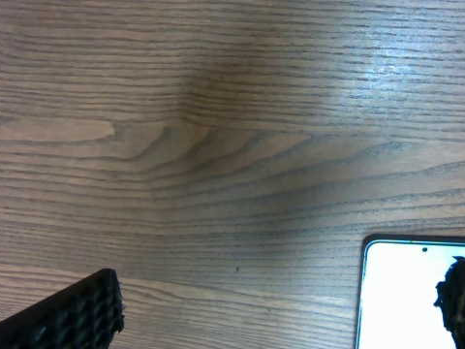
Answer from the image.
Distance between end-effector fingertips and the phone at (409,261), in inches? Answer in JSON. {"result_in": 5.9}
